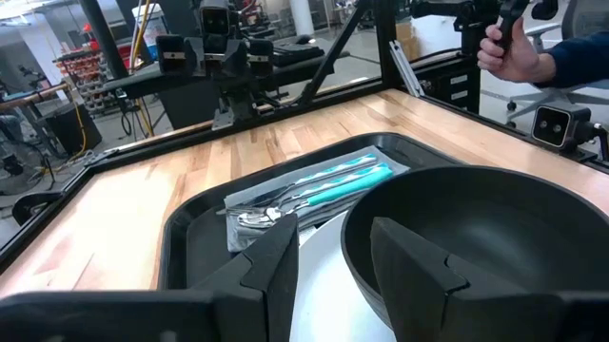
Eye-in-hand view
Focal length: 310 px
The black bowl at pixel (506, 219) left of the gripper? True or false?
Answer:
false
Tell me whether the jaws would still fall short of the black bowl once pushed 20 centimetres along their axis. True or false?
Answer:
false
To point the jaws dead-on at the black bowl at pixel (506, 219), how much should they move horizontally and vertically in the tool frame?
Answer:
14.0 centimetres right / 5.6 centimetres down
